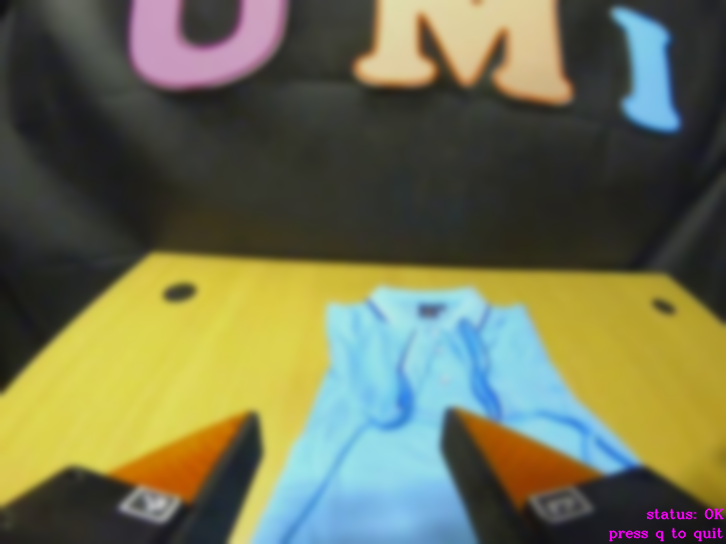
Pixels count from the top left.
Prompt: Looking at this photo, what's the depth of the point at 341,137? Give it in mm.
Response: around 468 mm

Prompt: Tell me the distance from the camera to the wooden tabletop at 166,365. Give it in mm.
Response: around 350 mm

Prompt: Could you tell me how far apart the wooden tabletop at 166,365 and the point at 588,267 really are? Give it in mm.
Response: around 701 mm

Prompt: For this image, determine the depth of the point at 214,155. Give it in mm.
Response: around 481 mm

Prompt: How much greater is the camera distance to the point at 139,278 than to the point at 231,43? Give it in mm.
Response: around 138 mm

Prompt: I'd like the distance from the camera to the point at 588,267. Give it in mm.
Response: around 584 mm

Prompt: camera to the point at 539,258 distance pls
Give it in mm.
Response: around 578 mm

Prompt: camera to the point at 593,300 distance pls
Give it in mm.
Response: around 495 mm

